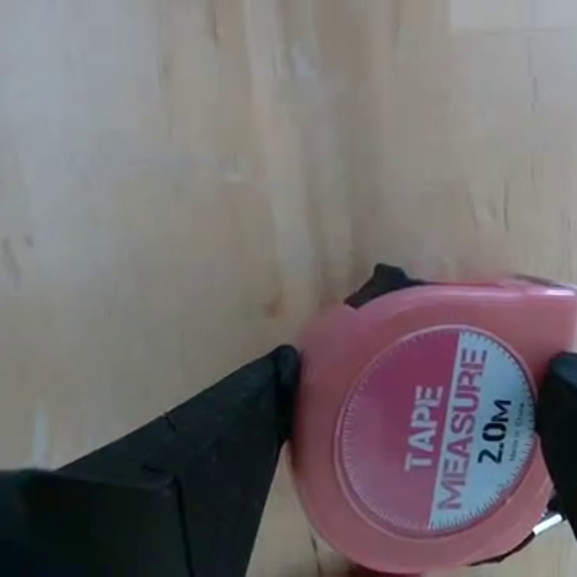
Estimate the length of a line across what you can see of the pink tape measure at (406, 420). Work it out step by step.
True size ≈ 4.6 cm
Edges: (298, 411), (534, 431)
Size in pixels = √((534 - 298)² + (431 - 411)²) = 237 px
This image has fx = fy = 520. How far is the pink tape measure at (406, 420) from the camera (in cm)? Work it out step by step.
Distance from the camera = focal length · true size / size in pixels = 520 · 4.6 / 237 = 10.1 cm
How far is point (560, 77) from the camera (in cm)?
10.7
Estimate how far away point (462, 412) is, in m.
0.096
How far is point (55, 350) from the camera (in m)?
0.090
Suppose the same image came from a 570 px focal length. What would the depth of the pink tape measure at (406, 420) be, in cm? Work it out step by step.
Distance from the camera = focal length · true size / size in pixels = 570 · 4.6 / 237 = 11.1 cm
